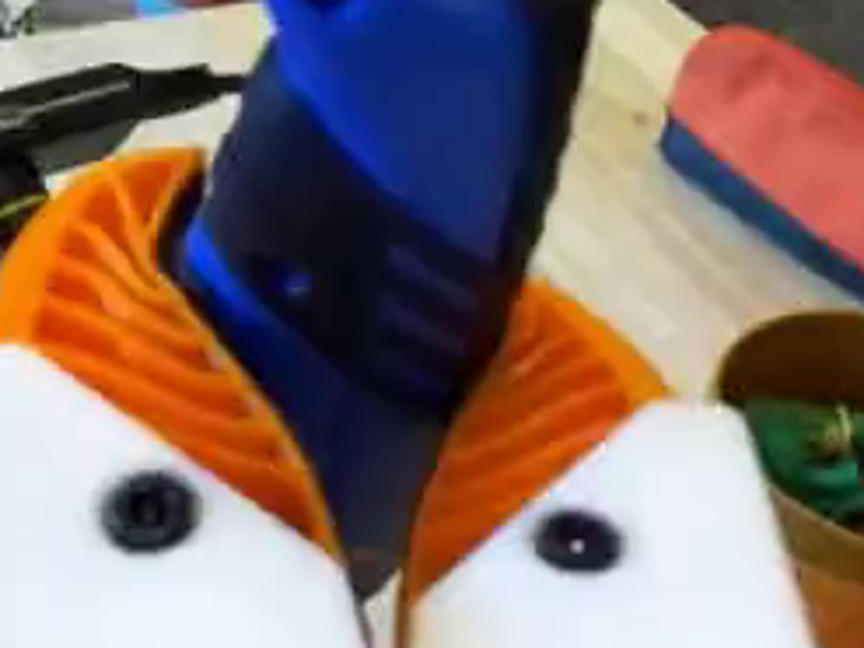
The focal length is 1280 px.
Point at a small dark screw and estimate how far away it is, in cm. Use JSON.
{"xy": [148, 502], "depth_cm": 14.3}
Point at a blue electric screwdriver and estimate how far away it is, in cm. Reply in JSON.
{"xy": [379, 180], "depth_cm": 15.5}
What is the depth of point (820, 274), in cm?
74.3
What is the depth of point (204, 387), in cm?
15.9
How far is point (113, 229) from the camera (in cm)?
17.2
